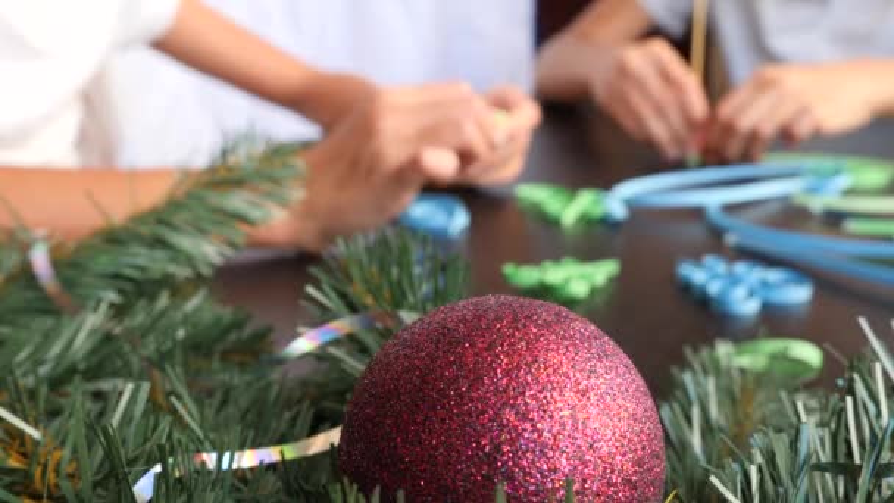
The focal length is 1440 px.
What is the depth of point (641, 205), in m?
0.867
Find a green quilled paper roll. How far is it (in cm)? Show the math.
Position in the image: (562, 277)
Opposite edges: (506, 278), (619, 271)
Size in the image = √((619 - 506)² + (278 - 271)²) = 113 px
Physical size ≈ 5.5 cm
Depth = focal length · physical size / size in the image = 1440 · 5.5 / 113 = 70.1 cm
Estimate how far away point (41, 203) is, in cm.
76.3
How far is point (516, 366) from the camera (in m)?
0.460
